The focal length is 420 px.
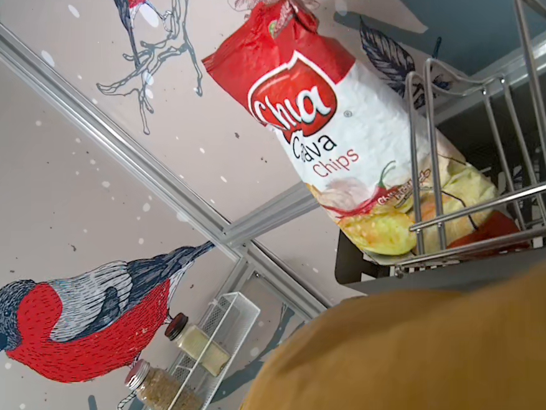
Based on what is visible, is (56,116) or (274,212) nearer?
(274,212)

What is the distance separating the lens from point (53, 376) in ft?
2.18

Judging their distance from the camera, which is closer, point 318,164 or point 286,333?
point 318,164

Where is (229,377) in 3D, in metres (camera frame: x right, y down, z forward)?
(-0.083, 0.308, 0.798)

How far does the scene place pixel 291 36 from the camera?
263 mm

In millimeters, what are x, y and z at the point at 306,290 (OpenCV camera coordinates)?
(72, 168, 886)

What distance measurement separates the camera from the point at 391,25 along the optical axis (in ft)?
1.33

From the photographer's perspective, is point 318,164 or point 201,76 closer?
point 318,164

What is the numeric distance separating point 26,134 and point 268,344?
57.6 centimetres

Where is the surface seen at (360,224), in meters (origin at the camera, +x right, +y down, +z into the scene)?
(0.077, 0.016, 0.367)

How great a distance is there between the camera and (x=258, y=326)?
848 millimetres

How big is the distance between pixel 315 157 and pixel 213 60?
140 millimetres

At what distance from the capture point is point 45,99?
75.1 centimetres

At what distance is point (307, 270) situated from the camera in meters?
0.84

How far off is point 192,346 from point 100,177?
0.34m

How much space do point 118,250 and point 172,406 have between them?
275mm

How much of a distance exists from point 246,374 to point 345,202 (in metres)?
0.57

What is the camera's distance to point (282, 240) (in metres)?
0.81

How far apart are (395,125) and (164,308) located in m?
0.60

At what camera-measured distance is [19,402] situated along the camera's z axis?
2.082 feet

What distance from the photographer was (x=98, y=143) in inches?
30.66

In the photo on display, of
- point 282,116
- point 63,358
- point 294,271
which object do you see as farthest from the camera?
point 294,271

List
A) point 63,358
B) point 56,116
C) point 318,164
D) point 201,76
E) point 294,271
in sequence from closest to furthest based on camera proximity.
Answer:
1. point 318,164
2. point 201,76
3. point 63,358
4. point 56,116
5. point 294,271
